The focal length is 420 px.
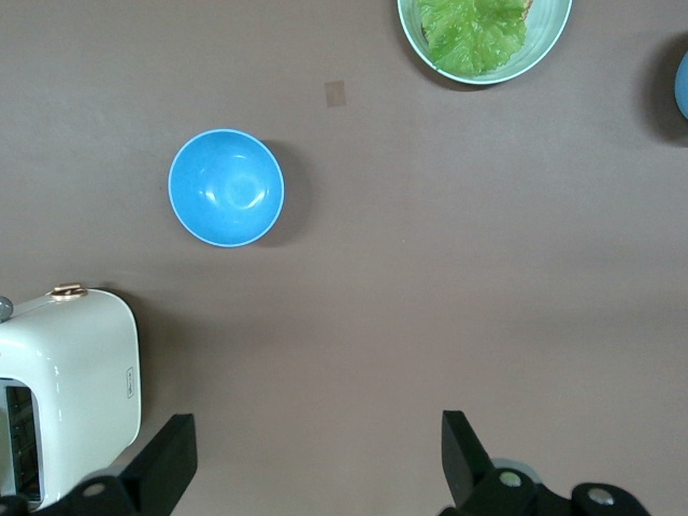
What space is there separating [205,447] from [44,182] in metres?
0.424

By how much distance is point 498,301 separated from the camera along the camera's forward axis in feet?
1.813

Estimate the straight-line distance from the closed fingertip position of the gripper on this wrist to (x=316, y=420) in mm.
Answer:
455

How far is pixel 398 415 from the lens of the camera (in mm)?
584

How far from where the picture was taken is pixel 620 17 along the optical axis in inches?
19.32

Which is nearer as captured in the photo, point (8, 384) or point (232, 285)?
point (8, 384)

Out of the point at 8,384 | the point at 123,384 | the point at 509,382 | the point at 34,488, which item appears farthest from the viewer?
the point at 509,382

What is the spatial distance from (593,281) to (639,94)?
0.236m

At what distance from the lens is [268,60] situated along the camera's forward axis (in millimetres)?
508

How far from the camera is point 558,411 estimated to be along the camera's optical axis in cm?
57.7

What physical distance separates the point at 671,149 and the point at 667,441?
15.74 inches

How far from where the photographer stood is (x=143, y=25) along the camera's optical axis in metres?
0.504

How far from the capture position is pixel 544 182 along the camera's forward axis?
20.67 inches

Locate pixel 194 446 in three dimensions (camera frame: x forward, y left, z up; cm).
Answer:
(14.9, 5.5, -6.6)

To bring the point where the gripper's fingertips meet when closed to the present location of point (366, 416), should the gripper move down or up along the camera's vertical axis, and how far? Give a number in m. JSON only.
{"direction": "down", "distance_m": 0.154}

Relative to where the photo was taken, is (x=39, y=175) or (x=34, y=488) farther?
(x=39, y=175)

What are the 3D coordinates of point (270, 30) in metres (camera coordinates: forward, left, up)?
(0.502, 0.093, 0.281)

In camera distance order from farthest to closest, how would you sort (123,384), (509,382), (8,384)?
(509,382) → (123,384) → (8,384)

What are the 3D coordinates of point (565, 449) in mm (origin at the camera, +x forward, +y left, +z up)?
(587, -311, -266)

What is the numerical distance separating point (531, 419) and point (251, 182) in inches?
19.72

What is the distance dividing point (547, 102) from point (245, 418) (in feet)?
1.899

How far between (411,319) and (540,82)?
337 millimetres

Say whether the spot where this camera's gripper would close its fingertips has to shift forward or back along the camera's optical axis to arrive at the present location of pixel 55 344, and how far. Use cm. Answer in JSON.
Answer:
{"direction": "forward", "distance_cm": 26.4}

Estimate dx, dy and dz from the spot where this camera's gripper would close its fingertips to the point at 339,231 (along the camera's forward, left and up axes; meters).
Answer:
(0.378, 0.000, 0.102)

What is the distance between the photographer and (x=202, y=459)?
0.604 meters

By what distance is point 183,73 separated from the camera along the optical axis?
20.20 inches

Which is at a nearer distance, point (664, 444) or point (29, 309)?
point (29, 309)
